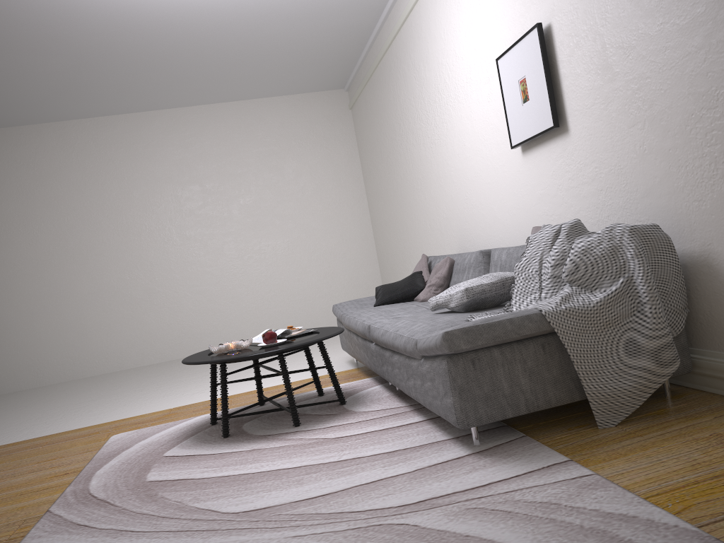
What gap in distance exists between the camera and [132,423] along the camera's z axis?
14.0 ft

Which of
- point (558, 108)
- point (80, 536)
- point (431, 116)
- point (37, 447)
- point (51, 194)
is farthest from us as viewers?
point (51, 194)

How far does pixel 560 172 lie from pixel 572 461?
190 cm

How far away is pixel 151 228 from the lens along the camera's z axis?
8.06m

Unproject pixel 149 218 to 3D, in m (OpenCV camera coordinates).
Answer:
(-3.05, -0.70, 8.05)

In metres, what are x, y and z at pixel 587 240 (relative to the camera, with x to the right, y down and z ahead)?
(0.86, -0.14, 2.70)

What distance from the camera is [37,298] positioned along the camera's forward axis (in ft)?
25.4

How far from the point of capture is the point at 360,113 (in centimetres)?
816

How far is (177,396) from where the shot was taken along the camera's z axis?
5107 mm

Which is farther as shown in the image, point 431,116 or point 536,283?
point 431,116

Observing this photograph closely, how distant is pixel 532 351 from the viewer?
97.6 inches

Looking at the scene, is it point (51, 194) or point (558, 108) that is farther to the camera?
point (51, 194)

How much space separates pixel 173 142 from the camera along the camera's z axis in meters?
8.13

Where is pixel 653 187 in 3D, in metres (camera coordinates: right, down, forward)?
(1.20, -0.38, 2.81)

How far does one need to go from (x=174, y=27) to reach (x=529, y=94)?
3634 millimetres

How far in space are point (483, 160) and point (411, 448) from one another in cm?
259

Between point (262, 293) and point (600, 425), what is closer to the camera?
point (600, 425)

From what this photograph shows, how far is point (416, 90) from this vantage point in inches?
228

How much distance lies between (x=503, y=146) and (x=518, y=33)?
29.5 inches

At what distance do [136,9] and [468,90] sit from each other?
2.87 metres

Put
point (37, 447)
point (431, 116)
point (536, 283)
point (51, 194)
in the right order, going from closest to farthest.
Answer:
point (536, 283), point (37, 447), point (431, 116), point (51, 194)

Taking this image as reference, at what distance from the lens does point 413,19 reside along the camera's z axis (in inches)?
217

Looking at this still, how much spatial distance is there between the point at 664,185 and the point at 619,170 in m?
0.33
